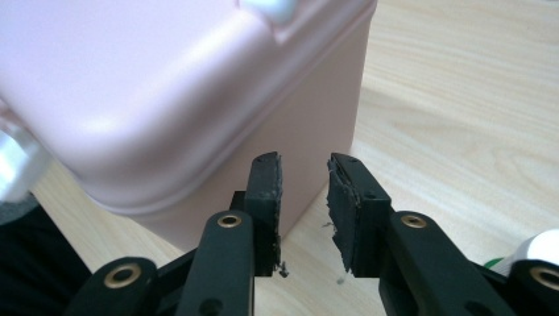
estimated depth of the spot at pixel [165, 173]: 8.7 cm
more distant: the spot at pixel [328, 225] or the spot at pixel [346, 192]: the spot at pixel [328, 225]
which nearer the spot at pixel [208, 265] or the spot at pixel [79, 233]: the spot at pixel [208, 265]
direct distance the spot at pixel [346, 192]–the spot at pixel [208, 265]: 4.3 cm
